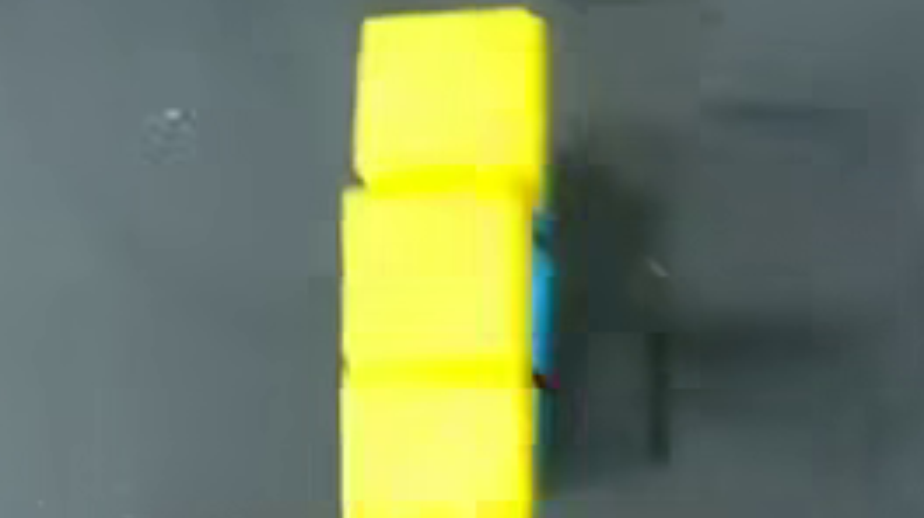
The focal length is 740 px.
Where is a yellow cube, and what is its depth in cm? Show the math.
Position in the image: (453, 85)
Opposite edges: (360, 97), (549, 108)
Apparent span = √((549 - 360)² + (108 - 97)²) = 189 px
True span ≈ 3.2 cm
Depth = focal length · true span / apparent span = 740 · 3.2 / 189 = 12.5 cm
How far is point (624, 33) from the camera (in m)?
0.211
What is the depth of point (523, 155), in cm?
11.9
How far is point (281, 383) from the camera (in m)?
0.211
